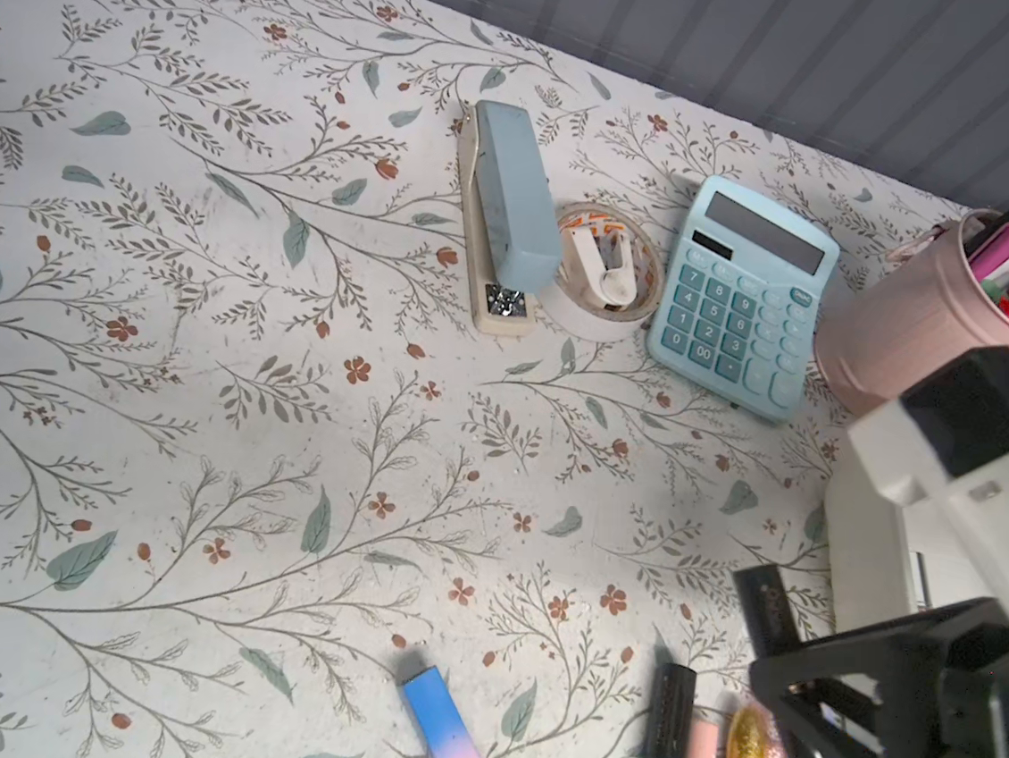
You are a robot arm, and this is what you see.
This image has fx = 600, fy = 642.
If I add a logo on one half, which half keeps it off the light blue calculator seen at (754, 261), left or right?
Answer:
Left.
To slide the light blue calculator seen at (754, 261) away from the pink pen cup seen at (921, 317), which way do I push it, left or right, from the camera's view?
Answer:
Left.
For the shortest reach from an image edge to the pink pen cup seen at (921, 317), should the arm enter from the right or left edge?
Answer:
Right.
